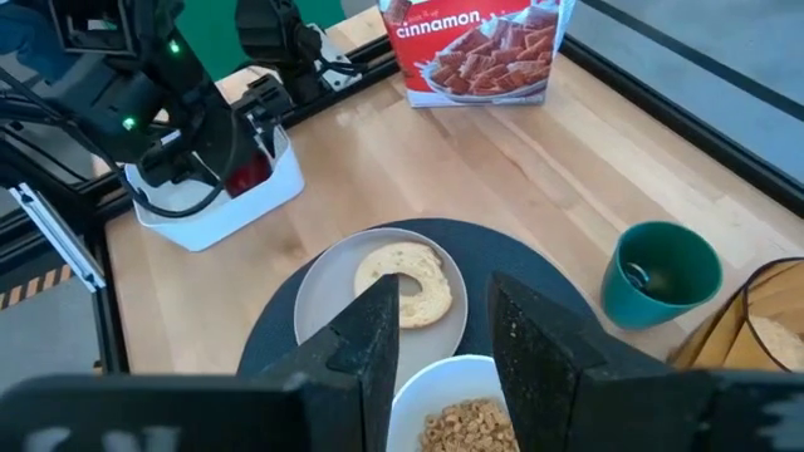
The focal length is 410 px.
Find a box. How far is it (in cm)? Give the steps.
Location: (475, 45)
Edges: (396, 53), (555, 53)
Span in the image = 555 - 396 = 159 px
Physical span ~ 20.0 cm
Distance = focal length * physical span / span in the image = 410 * 20.0 / 159 = 51.6 cm
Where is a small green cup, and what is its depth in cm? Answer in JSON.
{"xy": [662, 278], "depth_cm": 39.0}
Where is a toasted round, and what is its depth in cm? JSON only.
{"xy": [408, 258], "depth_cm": 46.5}
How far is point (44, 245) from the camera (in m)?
0.560
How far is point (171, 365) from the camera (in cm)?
46.1
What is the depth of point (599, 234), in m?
0.466
